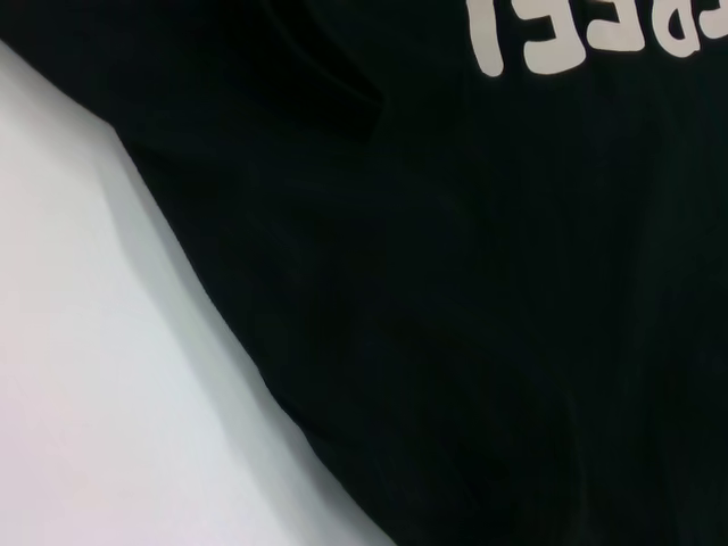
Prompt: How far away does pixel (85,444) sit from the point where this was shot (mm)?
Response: 170

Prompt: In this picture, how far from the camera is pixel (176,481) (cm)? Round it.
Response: 18

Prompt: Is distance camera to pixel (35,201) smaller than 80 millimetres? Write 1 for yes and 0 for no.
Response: 0

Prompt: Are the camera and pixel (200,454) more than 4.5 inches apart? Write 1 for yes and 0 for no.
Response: 1

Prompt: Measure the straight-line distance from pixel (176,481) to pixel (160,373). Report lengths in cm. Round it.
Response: 3

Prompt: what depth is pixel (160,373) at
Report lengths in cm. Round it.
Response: 18

